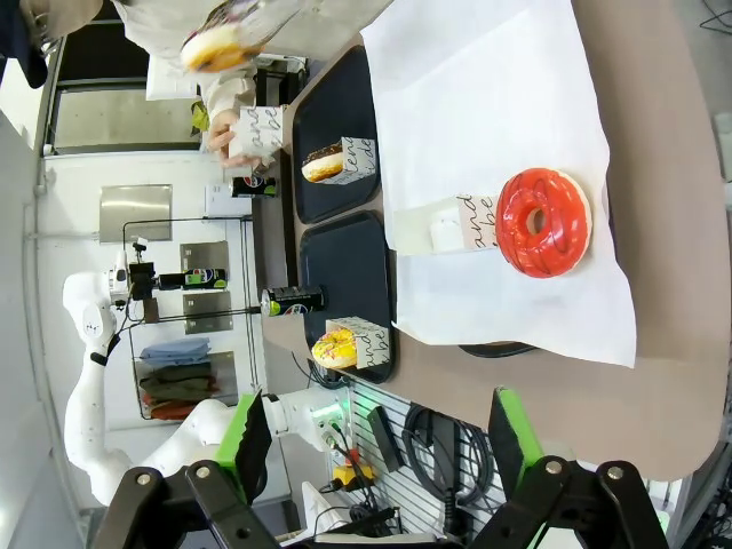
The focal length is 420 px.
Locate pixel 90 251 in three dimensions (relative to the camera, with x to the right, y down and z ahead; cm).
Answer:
(-225.4, -30.6, 299.3)

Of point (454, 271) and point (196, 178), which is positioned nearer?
point (454, 271)

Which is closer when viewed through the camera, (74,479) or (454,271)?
(454,271)

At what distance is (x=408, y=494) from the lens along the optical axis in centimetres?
82.8

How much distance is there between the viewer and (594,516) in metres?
0.079

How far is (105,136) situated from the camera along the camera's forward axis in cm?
294.9

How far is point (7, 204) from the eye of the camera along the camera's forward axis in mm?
2185

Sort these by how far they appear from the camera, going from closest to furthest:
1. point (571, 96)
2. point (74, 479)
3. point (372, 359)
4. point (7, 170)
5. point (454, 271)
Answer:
1. point (571, 96)
2. point (454, 271)
3. point (372, 359)
4. point (7, 170)
5. point (74, 479)

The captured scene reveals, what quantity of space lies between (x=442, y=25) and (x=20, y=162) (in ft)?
11.034

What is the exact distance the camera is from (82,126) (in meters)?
2.848

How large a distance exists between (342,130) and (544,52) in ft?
1.291

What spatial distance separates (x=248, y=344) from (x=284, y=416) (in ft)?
8.699

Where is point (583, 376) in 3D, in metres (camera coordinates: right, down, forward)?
(0.187, 0.075, 0.310)

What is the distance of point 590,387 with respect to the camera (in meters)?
0.304

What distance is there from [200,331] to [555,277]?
3498mm

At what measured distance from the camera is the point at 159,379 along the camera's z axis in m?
3.300

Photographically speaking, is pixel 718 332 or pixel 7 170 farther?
pixel 7 170

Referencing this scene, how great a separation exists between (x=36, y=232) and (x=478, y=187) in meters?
3.719

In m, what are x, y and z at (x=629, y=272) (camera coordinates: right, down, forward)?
(0.199, -0.011, 0.264)

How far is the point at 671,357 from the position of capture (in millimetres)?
236

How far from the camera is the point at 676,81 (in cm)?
20.3

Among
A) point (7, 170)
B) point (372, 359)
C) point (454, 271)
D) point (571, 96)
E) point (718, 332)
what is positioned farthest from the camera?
point (7, 170)

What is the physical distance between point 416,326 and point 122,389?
354.7 centimetres
